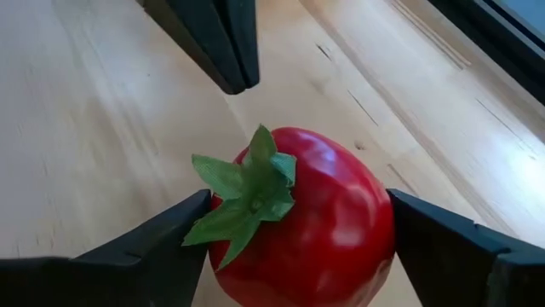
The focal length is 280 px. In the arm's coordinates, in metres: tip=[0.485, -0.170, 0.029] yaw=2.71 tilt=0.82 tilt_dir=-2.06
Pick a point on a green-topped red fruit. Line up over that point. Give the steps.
Green-topped red fruit: at (295, 227)
Spot straight below the gripper: (304, 201)
Offset right in the image ≈ -0.007 m
Offset up in the image ≈ -0.016 m
Image right, in the arm's axes = (cos(yaw), sin(yaw)) = (cos(2.71), sin(2.71)) = (-0.908, 0.418)
Image up, in the arm's axes = (-sin(yaw), cos(yaw)) = (-0.418, -0.908)
Move = offset right × image right + offset up × image up = -0.007 × (-0.908, 0.418) + (-0.016) × (-0.418, -0.908) = (0.013, 0.012) m
New position = tip + move = (0.485, -0.170) + (0.013, 0.012) = (0.498, -0.158) m
Length of the move = √(0.013² + 0.012²) = 0.018 m
Already lined up (within 0.02 m)? 0.018 < 0.02, so yes
